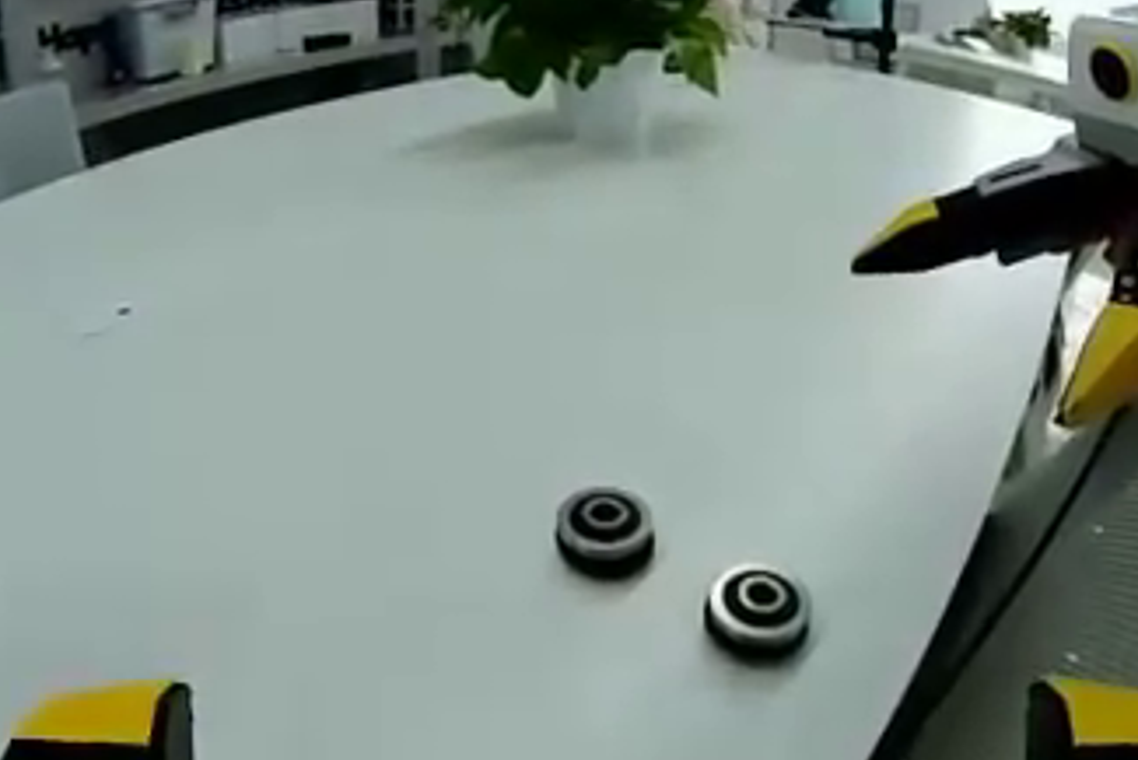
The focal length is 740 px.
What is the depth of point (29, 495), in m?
0.313
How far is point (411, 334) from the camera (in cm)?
49.3
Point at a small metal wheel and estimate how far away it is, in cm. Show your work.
Pixel: (604, 527)
Edge pixels: (558, 534), (653, 534)
Size in the image = 653 - 558 = 95 px
Actual size: about 4.1 cm
Distance from the camera = focal length * actual size / size in the image = 740 * 4.1 / 95 = 31.9 cm
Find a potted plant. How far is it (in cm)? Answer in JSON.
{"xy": [590, 12], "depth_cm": 84.6}
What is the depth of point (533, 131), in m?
0.999
